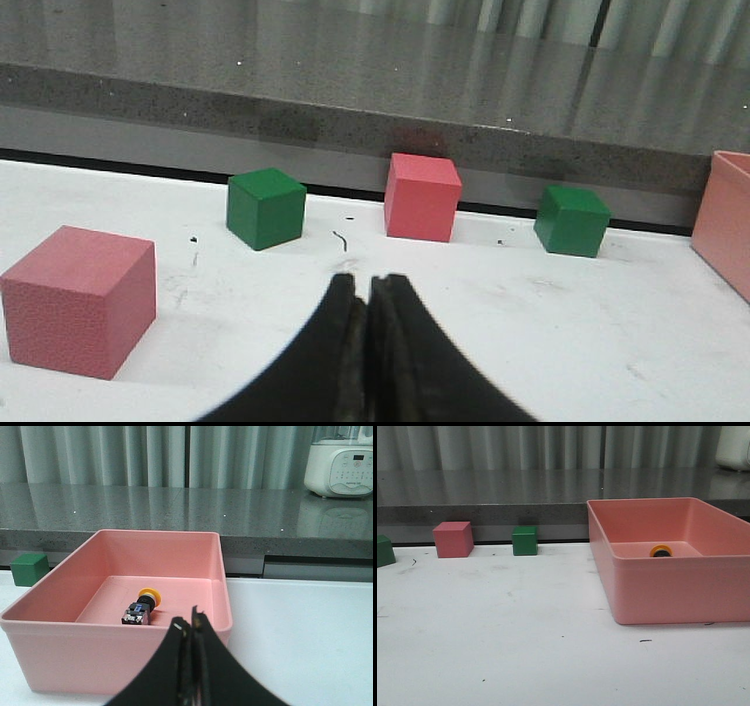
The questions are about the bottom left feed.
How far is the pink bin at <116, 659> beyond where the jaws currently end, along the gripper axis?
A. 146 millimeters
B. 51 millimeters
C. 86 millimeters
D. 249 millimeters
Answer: A
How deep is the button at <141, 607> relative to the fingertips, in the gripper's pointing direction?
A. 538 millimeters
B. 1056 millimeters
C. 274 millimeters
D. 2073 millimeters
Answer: C
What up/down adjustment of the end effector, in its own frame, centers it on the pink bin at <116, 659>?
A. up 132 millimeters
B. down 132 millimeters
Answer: B
